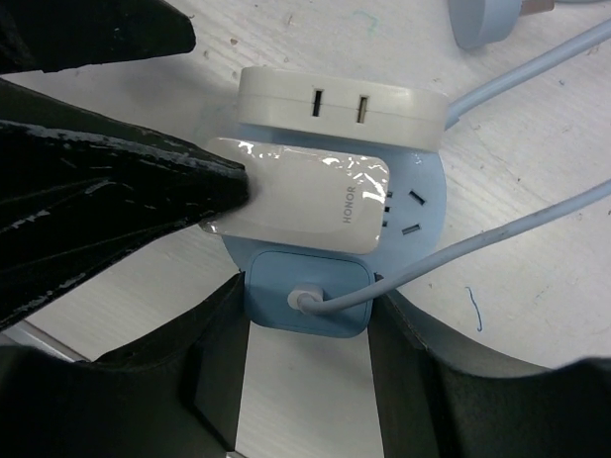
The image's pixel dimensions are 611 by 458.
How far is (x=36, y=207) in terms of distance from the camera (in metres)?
0.08

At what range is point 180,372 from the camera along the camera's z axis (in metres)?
0.07

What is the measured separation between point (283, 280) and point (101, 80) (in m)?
0.15

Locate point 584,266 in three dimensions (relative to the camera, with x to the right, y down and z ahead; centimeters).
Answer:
(13.6, 1.8, 18.5)

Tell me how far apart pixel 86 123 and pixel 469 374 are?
82 millimetres

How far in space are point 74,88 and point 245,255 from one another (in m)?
0.14

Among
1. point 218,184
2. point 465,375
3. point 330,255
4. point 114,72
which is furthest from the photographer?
point 114,72

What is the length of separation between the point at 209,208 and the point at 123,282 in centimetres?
13.0

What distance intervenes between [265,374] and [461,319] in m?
0.10

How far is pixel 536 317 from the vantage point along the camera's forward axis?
189 mm

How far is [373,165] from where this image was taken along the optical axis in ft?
0.37

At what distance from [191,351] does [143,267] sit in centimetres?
14.4

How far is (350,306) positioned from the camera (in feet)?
0.40

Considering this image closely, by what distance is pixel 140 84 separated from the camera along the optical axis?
0.20m

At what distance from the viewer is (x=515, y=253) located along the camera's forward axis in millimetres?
188

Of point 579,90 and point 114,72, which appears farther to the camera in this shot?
point 114,72

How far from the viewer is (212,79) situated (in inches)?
7.75

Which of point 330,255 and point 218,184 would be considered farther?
point 330,255

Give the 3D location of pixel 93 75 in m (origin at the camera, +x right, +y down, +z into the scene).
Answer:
(-0.109, -0.079, 0.203)

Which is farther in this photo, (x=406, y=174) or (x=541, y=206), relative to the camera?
(x=541, y=206)

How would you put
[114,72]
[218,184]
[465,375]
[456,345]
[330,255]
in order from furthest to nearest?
[114,72] > [330,255] > [218,184] > [456,345] > [465,375]

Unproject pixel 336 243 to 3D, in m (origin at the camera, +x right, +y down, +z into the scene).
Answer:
(0.009, 0.004, 0.114)

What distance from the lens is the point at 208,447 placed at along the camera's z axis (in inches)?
3.37
